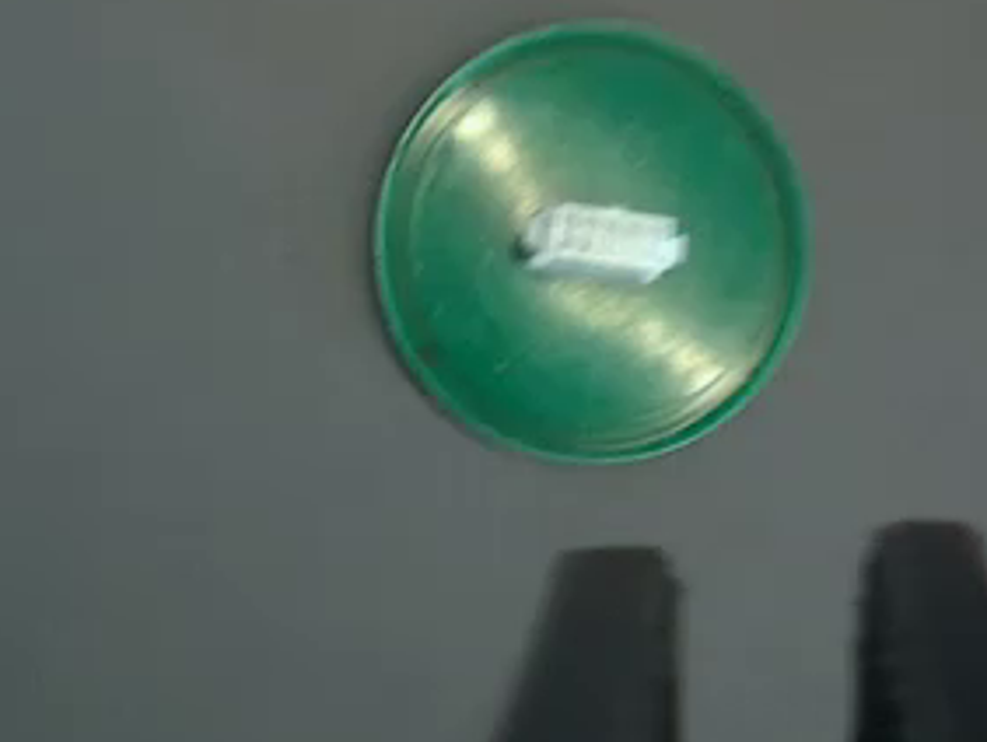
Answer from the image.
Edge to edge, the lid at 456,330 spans 8.5 centimetres.
